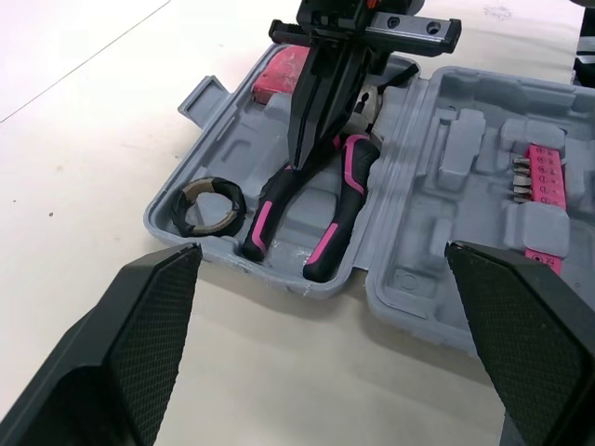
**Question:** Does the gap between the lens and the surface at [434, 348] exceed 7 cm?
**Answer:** yep

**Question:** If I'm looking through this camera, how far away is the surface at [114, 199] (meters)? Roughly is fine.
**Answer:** That's 0.23 m.

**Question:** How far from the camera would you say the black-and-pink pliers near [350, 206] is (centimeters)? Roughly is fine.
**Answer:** It's roughly 20 cm from the lens.

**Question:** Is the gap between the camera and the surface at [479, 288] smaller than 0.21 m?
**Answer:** yep

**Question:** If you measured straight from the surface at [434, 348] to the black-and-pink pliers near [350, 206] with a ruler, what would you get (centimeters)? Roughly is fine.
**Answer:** Straight line: 8 cm.

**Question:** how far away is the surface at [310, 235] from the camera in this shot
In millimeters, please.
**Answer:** Somewhere near 197 mm.

